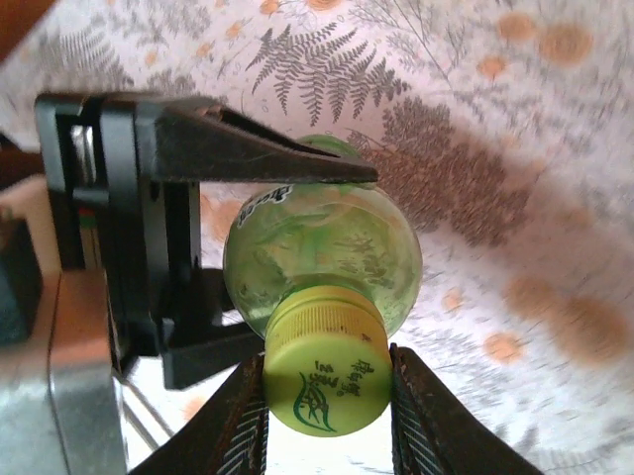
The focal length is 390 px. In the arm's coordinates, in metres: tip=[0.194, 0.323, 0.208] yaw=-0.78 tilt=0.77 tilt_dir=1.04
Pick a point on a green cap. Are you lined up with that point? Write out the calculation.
Green cap: pixel (326, 381)
Spot straight below the gripper: (326, 370)
Offset right in the image ≈ 0.003 m
Offset up in the image ≈ -0.001 m
Image right, in the arm's axes = (cos(yaw), sin(yaw)) = (cos(-0.78), sin(-0.78)) = (0.711, -0.703)
Image up, in the arm's axes = (-sin(yaw), cos(yaw)) = (0.703, 0.711)
Move = offset right * image right + offset up * image up = 0.003 * (0.711, -0.703) + (-0.001) * (0.703, 0.711) = (0.001, -0.003) m
Goal = tip + move = (0.194, 0.323) + (0.001, -0.003) = (0.195, 0.320) m
Distance to move = sqrt(0.001^2 + (-0.003)^2) = 0.003 m
Lined up (within 0.02 m)? 0.003 < 0.02, so yes
